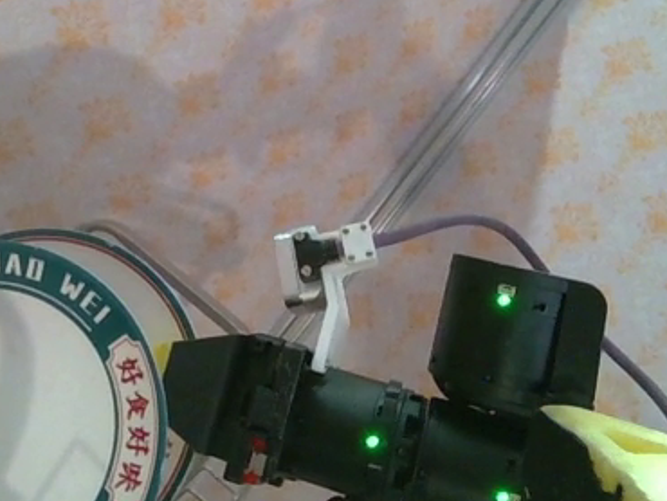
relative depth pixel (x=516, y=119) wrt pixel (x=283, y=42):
18.9 cm
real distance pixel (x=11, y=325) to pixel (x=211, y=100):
40.6 cm
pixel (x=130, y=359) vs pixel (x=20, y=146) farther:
pixel (x=20, y=146)
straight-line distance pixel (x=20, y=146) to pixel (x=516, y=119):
58.4 cm
